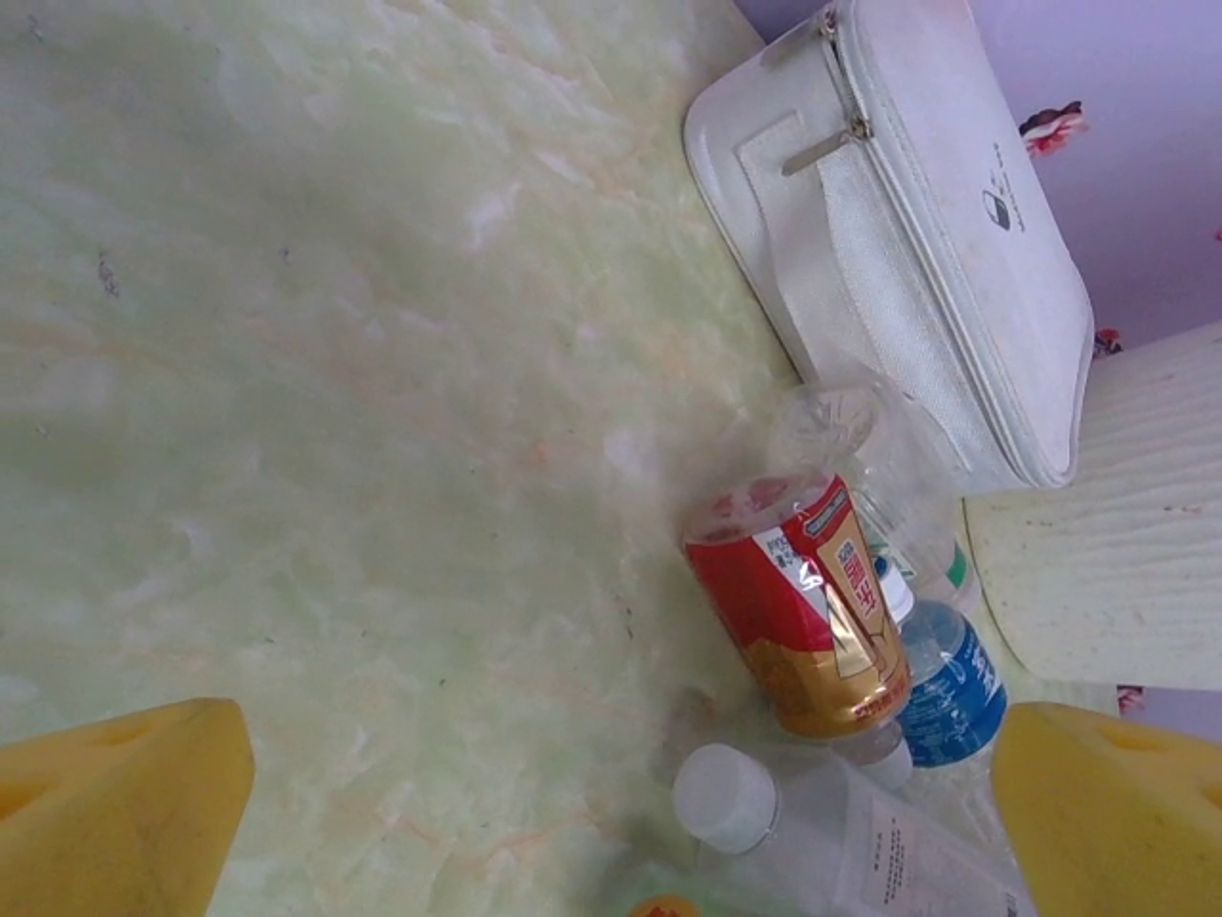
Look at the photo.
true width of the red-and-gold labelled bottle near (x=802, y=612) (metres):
0.060
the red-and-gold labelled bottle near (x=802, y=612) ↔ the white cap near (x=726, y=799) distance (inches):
2.8
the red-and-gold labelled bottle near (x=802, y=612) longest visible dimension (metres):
0.102
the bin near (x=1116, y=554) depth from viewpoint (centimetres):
44.1
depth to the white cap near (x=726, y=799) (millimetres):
234
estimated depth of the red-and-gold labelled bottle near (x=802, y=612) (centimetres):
26.8
